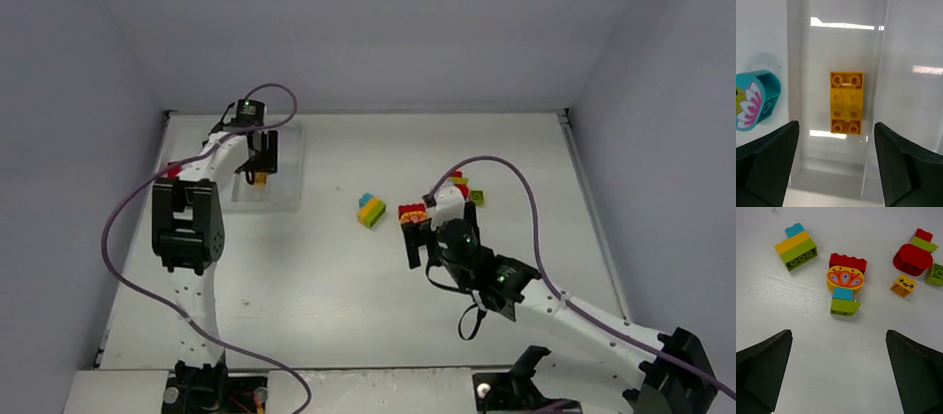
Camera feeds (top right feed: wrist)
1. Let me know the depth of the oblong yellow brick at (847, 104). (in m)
Estimated at 0.160 meters.
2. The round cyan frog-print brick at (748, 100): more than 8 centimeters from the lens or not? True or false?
True.
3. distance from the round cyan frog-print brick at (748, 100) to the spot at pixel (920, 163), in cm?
15.6 centimeters
